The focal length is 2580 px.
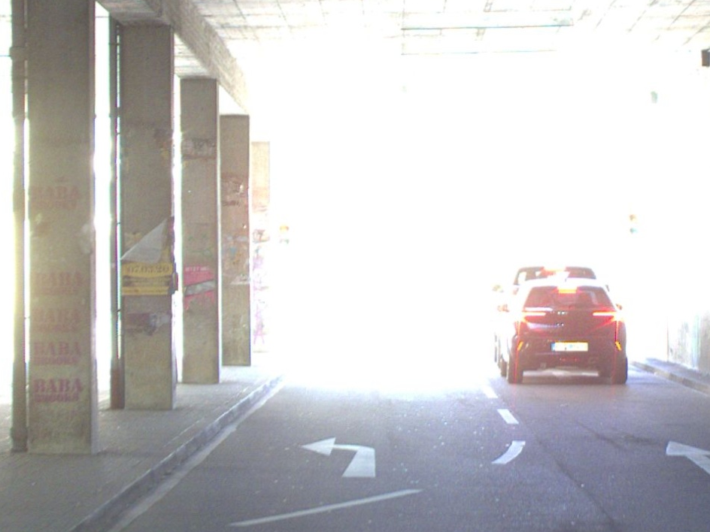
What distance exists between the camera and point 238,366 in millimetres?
34614

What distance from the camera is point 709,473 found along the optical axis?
66.7 feet

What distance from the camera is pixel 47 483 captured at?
17258 mm

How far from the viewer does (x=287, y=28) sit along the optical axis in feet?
112

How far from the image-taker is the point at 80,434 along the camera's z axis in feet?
67.1

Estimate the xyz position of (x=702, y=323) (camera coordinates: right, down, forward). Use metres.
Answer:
(5.84, 0.96, 43.23)

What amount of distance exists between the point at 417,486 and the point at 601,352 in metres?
18.9

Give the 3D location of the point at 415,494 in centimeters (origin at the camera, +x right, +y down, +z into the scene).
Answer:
(43, 160, 1810)

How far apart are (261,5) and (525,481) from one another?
519 inches

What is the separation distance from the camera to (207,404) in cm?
2815

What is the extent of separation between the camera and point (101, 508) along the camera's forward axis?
51.2 feet

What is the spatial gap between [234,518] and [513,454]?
652 cm

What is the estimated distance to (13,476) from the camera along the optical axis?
1790cm

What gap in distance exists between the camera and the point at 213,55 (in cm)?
3114

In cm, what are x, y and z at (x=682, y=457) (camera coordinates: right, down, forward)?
(283, 164, 2217)

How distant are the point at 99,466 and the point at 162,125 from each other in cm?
911
